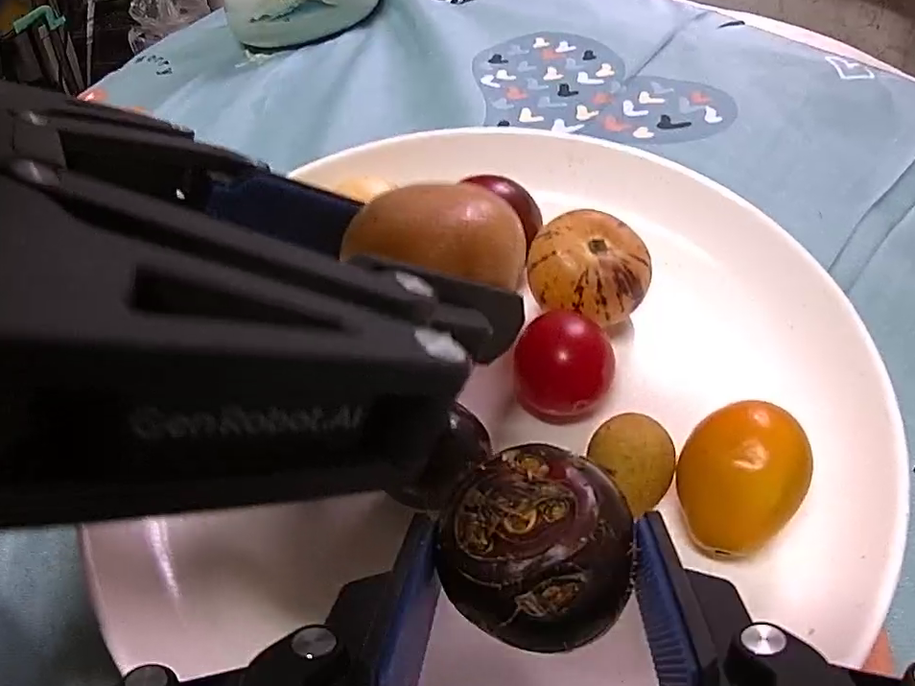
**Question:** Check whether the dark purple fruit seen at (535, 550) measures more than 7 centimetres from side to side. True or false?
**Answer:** False

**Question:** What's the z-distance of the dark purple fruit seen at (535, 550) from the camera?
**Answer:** Depth: 10.3 centimetres.

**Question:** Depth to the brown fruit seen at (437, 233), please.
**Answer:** About 12.4 centimetres.

